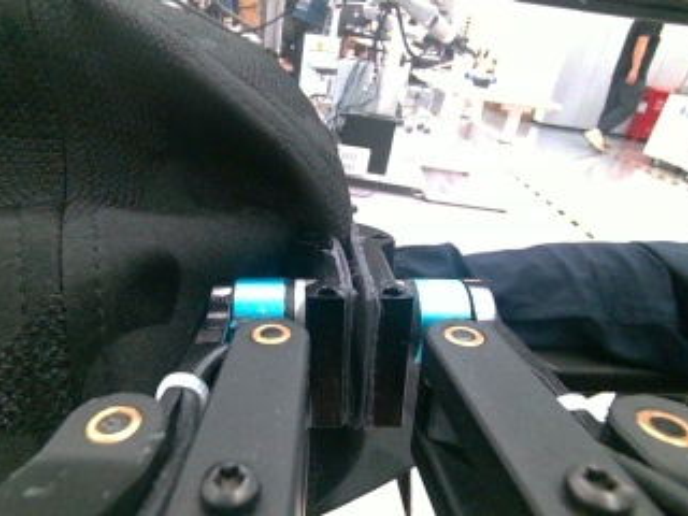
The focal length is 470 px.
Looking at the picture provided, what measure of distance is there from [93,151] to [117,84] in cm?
1.4

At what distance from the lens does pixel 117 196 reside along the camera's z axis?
9.4 cm

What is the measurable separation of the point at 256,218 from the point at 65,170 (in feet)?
0.14

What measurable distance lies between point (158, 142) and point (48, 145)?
21 mm

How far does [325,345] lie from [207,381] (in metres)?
0.03

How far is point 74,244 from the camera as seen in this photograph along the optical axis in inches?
3.52

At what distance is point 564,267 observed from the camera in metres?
0.42

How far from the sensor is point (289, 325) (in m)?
0.08

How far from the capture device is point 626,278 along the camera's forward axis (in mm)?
418

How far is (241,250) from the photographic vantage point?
10.5 cm

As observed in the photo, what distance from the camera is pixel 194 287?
10.2cm

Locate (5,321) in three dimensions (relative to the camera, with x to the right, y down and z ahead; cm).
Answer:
(-6.7, 1.3, 8.6)

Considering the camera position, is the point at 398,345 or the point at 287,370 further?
the point at 398,345

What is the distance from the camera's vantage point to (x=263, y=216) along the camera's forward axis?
0.353ft

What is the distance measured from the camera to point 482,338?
79 mm

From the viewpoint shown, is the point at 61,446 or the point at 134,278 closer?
the point at 61,446

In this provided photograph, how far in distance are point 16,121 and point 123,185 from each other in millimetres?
23

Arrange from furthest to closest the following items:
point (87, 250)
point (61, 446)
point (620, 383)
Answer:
point (620, 383) → point (87, 250) → point (61, 446)

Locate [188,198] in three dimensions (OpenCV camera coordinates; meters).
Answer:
(-0.035, -0.013, 0.102)

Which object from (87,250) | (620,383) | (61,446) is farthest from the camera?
(620,383)

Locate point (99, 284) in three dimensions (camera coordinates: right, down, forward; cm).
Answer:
(-4.9, 0.5, 8.9)

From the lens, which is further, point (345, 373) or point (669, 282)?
point (669, 282)

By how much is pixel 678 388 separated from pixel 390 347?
435 mm
